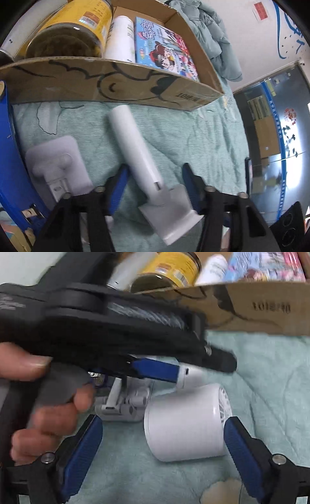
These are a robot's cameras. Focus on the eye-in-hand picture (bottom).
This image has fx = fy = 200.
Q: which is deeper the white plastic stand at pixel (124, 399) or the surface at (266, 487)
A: the white plastic stand at pixel (124, 399)
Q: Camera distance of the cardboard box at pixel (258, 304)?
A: about 19 centimetres
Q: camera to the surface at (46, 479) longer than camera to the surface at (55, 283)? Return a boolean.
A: false
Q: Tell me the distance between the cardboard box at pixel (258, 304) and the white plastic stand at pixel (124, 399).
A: about 18 centimetres
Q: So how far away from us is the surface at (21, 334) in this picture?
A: about 8 centimetres
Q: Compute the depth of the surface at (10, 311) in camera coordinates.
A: about 8 centimetres
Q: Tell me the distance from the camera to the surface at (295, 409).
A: about 15 centimetres
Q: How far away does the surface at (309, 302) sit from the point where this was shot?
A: about 15 centimetres
